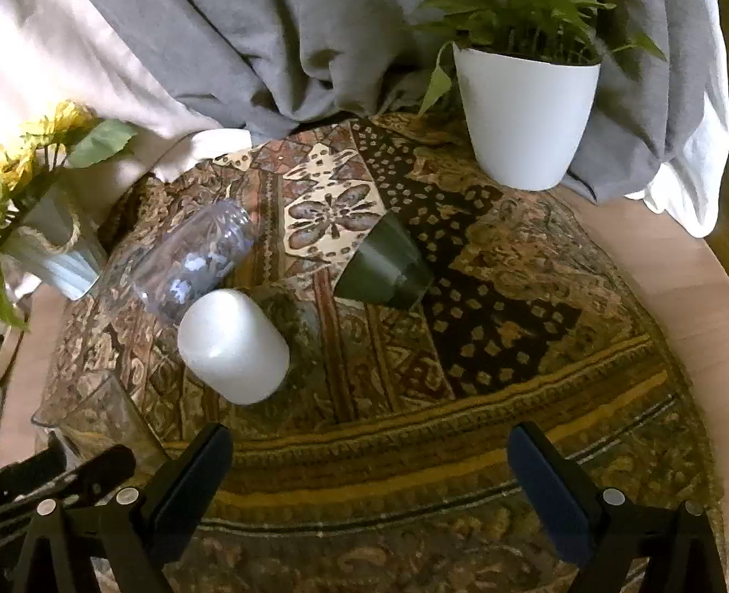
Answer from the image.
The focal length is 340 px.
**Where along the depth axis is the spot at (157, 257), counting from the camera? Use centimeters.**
about 25.7 centimeters

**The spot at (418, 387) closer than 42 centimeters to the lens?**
yes

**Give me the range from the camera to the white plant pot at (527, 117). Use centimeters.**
about 23.2 centimeters

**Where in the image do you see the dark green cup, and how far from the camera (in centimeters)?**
(386, 270), 21.5 centimeters

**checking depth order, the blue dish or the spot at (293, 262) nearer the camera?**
not in this picture

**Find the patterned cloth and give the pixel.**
(473, 390)

